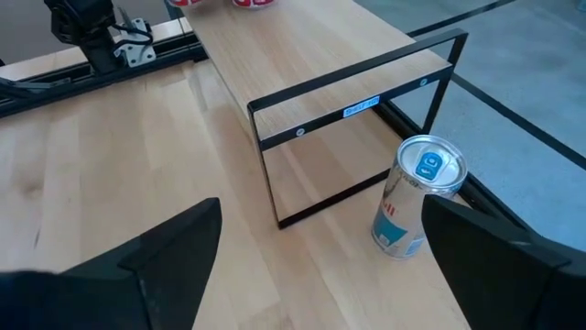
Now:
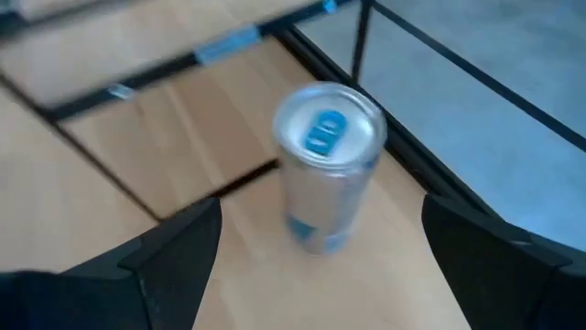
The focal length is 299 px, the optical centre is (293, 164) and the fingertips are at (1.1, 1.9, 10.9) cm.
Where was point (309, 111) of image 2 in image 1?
[417, 151]
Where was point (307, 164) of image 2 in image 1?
[418, 184]
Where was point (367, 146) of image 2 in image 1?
[455, 178]
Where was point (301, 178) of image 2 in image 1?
[411, 192]
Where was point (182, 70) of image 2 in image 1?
[333, 122]
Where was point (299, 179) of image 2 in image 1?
[409, 193]
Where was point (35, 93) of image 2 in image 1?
[258, 134]
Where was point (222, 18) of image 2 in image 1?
[361, 93]
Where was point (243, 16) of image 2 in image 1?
[373, 92]
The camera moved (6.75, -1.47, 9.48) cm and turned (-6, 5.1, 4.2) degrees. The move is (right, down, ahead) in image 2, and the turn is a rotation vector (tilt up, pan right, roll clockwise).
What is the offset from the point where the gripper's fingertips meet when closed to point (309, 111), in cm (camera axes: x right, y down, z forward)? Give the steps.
Same point in image 1: (417, 151)
Lens distortion: small
With the camera's turn undone = (417, 151) rotated by (6, -5.1, -4.2) degrees = (386, 112)
Disparity in x = 386 − 309 = 77 px
Pixels from centre = 386 − 293 = 93 px
Depth = (focal length × move right − pixels from centre × move ahead) ÷ disparity = (299 × 6.75 − 93 × 9.48) ÷ 77 = (2018.25 − 881.64) ÷ 77 = 1136.61 ÷ 77 = 14.8 cm
Right of the camera = (x − centre x) × depth ÷ focal length = (309 − 293) × 14.8 ÷ 299 = 0.8 cm
Down from the camera = (y − centre y) × depth ÷ focal length = (111 − 164) × 14.8 ÷ 299 = -2.6 cm
Offset = (right, down, depth) − fingertips = (0.8, -2.6, 14.8) − (1.1, 1.9, 10.9) = (-0.3, -4.5, 3.9) cm
Between the fingers? no
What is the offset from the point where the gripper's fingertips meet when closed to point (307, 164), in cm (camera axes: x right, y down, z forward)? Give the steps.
Same point in image 1: (418, 184)
Lens distortion: small
With the camera's turn undone = (418, 184) rotated by (6, -5.1, -4.2) degrees = (388, 145)
Disparity in x = 388 − 307 = 81 px
Pixels from centre = 388 − 293 = 95 px
Depth = (focal length × move right − pixels from centre × move ahead) ÷ disparity = (299 × 6.75 − 95 × 9.48) ÷ 81 = (2018.25 − 900.6) ÷ 81 = 1117.65 ÷ 81 = 13.8 cm
Right of the camera = (x − centre x) × depth ÷ focal length = (307 − 293) × 13.8 ÷ 299 = 0.6 cm
Down from the camera = (y − centre y) × depth ÷ focal length = (164 − 164) × 13.8 ÷ 299 = 0.0 cm
Offset = (right, down, depth) − fingertips = (0.6, 0.0, 13.8) − (1.1, 1.9, 10.9) = (-0.5, -1.9, 2.9) cm
Between the fingers? no
